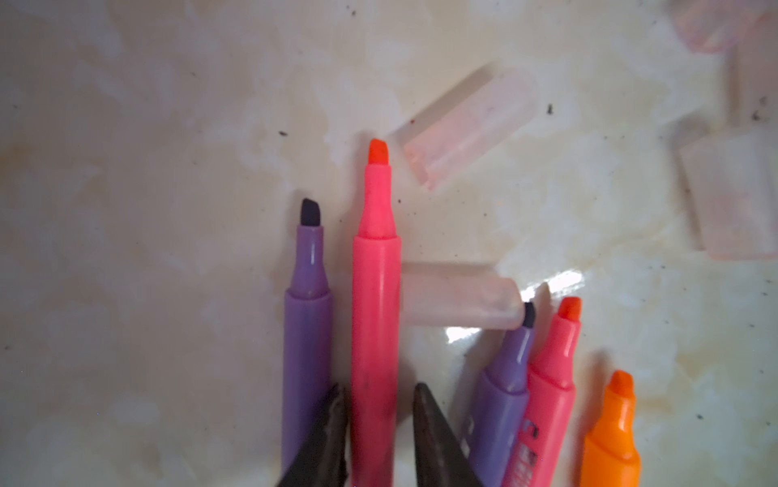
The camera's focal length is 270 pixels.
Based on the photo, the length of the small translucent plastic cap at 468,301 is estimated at 1.5 inches.
